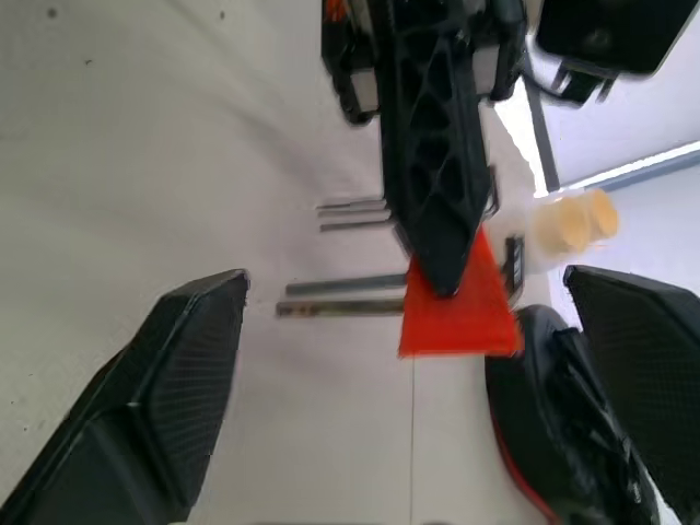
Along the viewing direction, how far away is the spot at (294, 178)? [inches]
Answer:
around 10.2 inches
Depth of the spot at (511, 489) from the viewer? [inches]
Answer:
around 15.1 inches
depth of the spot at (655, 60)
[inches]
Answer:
around 5.3 inches
